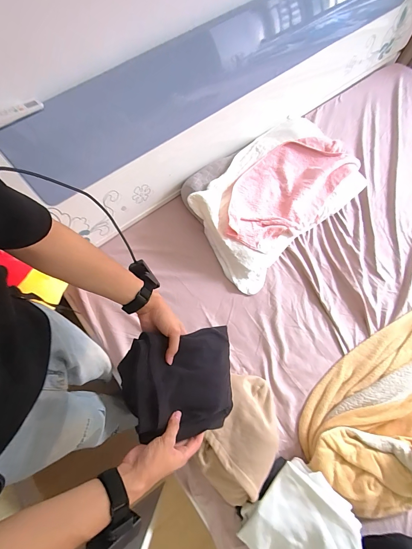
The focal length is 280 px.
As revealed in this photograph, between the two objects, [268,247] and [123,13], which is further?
[268,247]

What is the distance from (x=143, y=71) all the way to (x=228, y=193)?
0.44 m

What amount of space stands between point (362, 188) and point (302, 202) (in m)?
0.28

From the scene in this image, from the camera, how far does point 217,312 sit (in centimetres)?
95.2

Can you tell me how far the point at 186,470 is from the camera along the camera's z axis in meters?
0.79

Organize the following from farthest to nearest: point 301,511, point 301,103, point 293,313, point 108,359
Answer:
point 301,103, point 293,313, point 108,359, point 301,511

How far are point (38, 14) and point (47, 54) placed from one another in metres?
0.11

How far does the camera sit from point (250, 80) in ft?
4.43

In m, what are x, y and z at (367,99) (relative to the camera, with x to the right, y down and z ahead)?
(0.745, -0.813, 1.287)

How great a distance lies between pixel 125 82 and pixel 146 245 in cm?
50.4

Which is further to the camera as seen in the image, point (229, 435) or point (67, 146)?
point (67, 146)

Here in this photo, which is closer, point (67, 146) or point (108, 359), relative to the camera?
point (108, 359)

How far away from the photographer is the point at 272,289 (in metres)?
0.98

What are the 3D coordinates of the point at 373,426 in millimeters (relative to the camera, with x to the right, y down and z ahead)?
(471, 428, 797)

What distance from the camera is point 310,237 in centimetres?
104.6

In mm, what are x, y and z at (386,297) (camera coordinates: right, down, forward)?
(623, 81, 971)

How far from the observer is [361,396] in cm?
82.2

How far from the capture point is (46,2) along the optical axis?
1.225ft

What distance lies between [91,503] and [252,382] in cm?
53.7

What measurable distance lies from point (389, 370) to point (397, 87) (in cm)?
124.0

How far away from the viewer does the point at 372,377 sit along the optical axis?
2.773 ft

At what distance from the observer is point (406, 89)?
1.24 m

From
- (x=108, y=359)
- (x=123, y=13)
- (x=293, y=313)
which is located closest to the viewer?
(x=123, y=13)
